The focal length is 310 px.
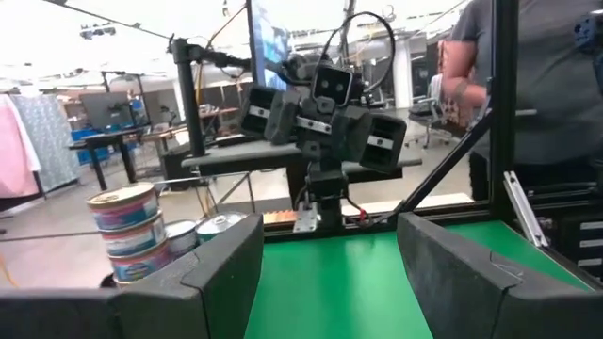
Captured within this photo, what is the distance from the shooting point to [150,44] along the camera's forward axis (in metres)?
4.623

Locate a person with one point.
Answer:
[556,85]

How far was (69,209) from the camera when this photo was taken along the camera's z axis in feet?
13.729

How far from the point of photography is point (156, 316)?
0.043 meters

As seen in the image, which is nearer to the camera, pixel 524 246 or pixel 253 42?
pixel 524 246

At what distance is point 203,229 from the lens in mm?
529

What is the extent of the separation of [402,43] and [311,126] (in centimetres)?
518.1

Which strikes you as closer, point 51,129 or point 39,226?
point 39,226

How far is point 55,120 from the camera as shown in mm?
4855

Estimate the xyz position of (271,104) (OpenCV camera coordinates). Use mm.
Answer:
(-37, -77, 348)

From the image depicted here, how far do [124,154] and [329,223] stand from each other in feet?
14.789

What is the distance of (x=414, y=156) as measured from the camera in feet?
3.314

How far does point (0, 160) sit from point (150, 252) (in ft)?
18.164

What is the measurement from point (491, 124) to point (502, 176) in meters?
0.110

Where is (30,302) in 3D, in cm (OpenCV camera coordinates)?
(-3.1, 1.5, 3.4)

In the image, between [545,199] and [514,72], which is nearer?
[514,72]

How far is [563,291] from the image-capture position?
0.178 ft

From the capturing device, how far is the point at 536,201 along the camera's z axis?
0.653 m
